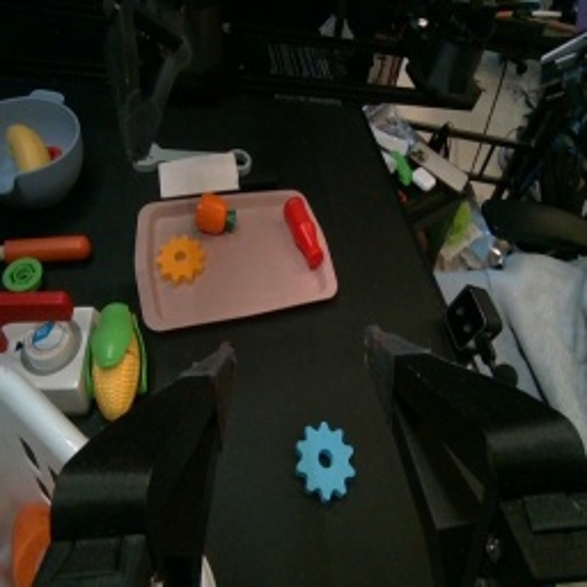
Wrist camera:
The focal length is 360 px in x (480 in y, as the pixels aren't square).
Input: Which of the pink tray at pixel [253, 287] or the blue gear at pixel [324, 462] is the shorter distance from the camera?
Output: the blue gear
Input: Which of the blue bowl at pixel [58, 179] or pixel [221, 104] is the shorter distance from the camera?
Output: the blue bowl at pixel [58, 179]
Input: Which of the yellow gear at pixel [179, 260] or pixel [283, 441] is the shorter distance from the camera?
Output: pixel [283, 441]
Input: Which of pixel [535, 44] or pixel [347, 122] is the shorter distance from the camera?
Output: pixel [347, 122]
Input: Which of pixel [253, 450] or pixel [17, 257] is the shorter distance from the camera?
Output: pixel [253, 450]
